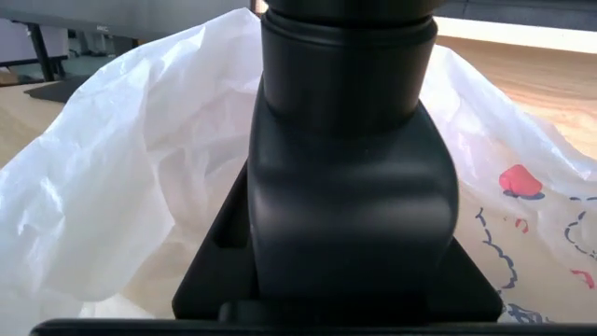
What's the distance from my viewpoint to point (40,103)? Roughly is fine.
Roughly 42cm

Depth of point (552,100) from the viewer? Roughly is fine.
Roughly 28cm

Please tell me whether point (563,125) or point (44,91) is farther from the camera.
Point (44,91)

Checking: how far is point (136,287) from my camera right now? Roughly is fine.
Roughly 19cm

